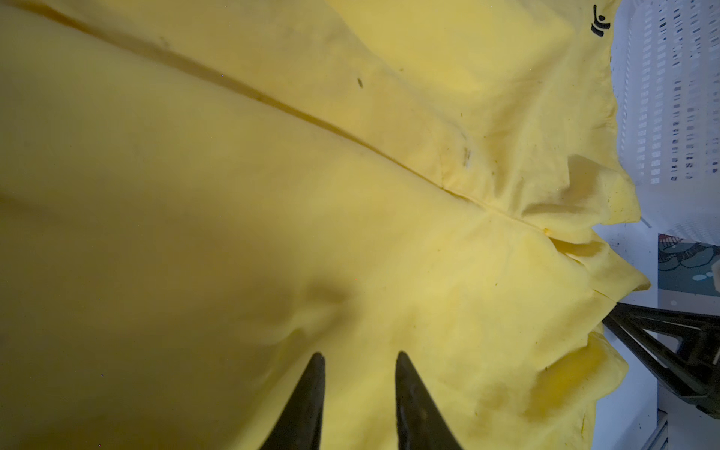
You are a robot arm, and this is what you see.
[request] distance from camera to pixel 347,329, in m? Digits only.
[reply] 0.115
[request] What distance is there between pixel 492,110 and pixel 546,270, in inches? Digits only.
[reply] 4.5
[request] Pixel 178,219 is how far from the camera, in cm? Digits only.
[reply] 8.8
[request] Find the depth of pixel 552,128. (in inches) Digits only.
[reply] 8.1
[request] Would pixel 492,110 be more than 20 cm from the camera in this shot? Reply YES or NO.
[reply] NO.
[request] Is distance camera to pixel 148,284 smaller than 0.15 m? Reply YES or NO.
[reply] YES.
